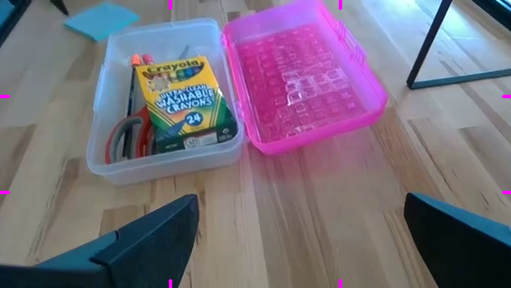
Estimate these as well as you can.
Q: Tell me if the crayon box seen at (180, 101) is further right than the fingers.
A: no
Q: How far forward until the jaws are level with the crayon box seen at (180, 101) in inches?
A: 6.5 inches
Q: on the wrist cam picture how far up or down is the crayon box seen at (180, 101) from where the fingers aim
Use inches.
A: 0.5 inches up
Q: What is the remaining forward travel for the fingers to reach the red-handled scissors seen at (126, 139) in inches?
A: 6.6 inches
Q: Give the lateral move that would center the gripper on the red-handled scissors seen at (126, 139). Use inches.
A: 6.3 inches left
